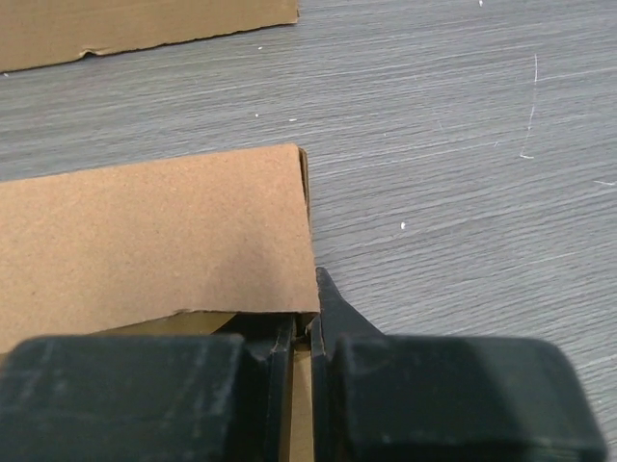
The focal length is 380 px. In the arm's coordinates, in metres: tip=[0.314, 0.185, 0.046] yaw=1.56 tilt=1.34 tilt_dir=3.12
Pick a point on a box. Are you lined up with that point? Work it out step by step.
Box: at (45, 33)
Where the gripper would land if it went straight down: (302, 276)
Error right in the image: about -0.149 m
Error up in the image: about 0.145 m
Image right, in the arm's axes = (cos(yaw), sin(yaw)) = (cos(1.56), sin(1.56)) = (0.011, 1.000)
Image up, in the arm's axes = (-sin(yaw), cos(yaw)) = (-1.000, 0.011)
Move = error right * image right + error up * image up = -0.149 * (0.011, 1.000) + 0.145 * (-1.000, 0.011) = (-0.147, -0.147) m
New position = tip + move = (0.314, 0.185) + (-0.147, -0.147) = (0.167, 0.038) m
Length of the move = sqrt((-0.147)^2 + (-0.147)^2) = 0.208 m
Lined up (within 0.02 m)? 0.208 >= 0.02, so no
